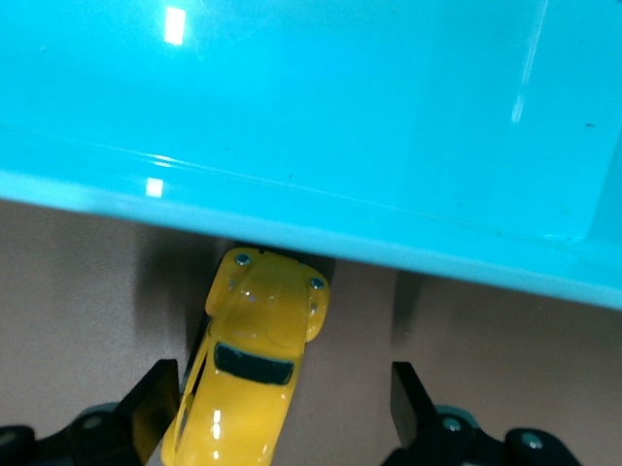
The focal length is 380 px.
Operator: Estimate the camera's range to the car at (254,369).
a. 67 mm
b. 140 mm
Robot: b.
Operator: Give an estimate of the distance between point (519,179) and the car at (254,369).
a. 146 mm
b. 77 mm
Robot: a.
Operator: Please determine whether point (409,23) is closer to the camera than point (553,382).
a. No
b. Yes
Robot: b.
Operator: What depth does the camera see point (239,359) at?
a. 70 mm
b. 139 mm
c. 279 mm
d. 35 mm
Robot: b.
Operator: Can you tell me which is farther away, point (19,39) or point (519,52)?
a. point (19,39)
b. point (519,52)
Robot: b.
Operator: does the camera sit more than 80 mm from point (519,179)
a. Yes
b. No
Robot: a.
